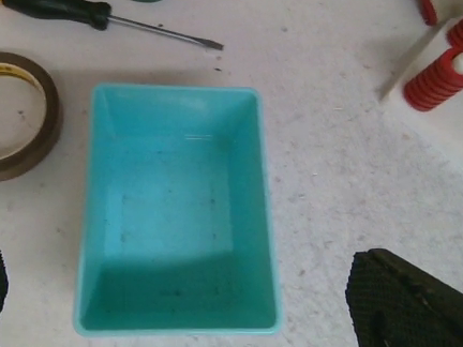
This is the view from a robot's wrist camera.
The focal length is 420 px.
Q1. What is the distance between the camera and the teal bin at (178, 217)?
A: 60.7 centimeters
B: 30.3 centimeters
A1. B

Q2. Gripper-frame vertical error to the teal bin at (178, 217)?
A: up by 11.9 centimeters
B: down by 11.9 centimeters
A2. B

